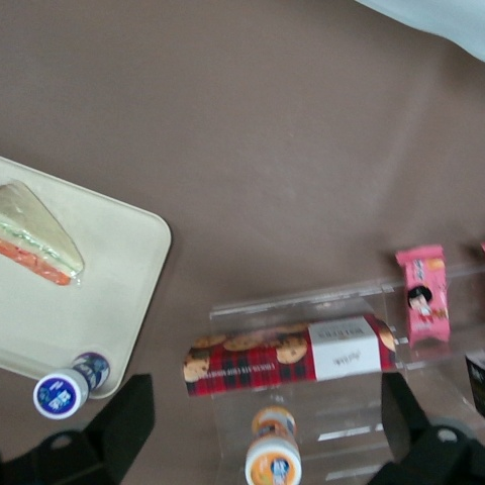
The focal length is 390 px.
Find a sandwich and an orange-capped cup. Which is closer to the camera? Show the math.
Sandwich: pixel (23, 246), depth ≈ 47.3 cm
Orange-capped cup: pixel (272, 460), depth ≈ 37.7 cm
Compare the depths: 37.7 < 47.3
Answer: orange-capped cup
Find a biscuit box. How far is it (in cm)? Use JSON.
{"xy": [286, 353], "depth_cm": 43.1}
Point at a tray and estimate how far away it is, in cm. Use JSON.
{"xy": [120, 294], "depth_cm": 53.0}
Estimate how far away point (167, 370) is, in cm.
54.0
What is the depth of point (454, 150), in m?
0.540
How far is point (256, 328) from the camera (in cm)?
53.9
